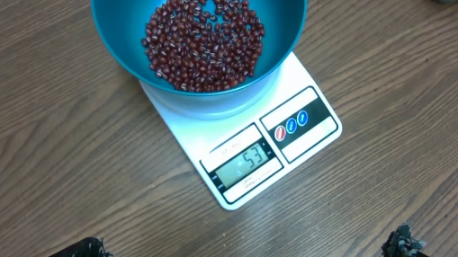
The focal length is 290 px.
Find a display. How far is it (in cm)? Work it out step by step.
Position in the image: (249, 160)
Edges: (220, 179), (263, 151)
Size in pixels = √((263 − 220)² + (179 − 151)²) = 51 px
True size ≈ 5.1 cm
Depth = focal length × true size ÷ size in pixels = 290 × 5.1 ÷ 51 = 29.0 cm
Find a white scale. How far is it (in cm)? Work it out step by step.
Position in the image: (249, 134)
Edges: (184, 149), (304, 69)
Size in pixels = √((304 − 184)² + (149 − 69)²) = 144 px
True size ≈ 15.0 cm
Depth = focal length × true size ÷ size in pixels = 290 × 15.0 ÷ 144 = 30.2 cm
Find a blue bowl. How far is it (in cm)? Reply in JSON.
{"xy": [123, 6], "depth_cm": 25.2}
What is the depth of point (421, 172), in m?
0.323
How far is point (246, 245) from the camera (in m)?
0.298
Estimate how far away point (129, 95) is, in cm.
31.3
